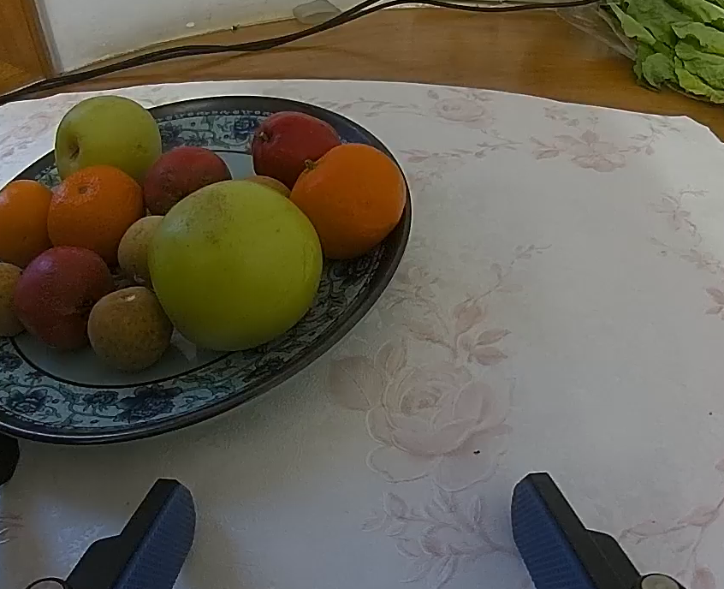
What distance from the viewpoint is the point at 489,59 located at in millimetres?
339

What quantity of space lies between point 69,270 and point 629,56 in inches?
15.56

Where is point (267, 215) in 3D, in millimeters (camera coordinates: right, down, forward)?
(-23, -19, 125)

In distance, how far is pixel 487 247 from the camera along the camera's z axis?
183mm

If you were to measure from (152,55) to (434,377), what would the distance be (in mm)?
353

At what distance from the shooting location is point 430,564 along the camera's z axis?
0.107 m

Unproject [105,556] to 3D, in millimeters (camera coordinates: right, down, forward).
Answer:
(-44, 44, 75)

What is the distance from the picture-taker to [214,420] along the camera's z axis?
136 millimetres

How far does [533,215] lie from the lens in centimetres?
19.6

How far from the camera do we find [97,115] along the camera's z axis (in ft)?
0.577

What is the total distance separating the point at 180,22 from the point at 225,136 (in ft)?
0.867

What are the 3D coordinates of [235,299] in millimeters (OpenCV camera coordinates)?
(-30, 1, 122)

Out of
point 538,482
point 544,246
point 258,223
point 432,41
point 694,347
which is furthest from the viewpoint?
point 432,41

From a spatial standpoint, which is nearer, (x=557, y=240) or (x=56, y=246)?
(x=56, y=246)

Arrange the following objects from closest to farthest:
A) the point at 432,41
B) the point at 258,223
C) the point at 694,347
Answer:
the point at 258,223 → the point at 694,347 → the point at 432,41

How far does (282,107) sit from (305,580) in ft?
0.636

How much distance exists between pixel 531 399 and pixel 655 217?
114 millimetres

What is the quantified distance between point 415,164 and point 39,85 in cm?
35.2

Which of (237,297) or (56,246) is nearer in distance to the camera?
(237,297)

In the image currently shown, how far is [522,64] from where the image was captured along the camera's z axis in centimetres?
33.5

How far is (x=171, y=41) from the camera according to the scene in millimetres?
409

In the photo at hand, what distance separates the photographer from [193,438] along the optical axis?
0.131 m
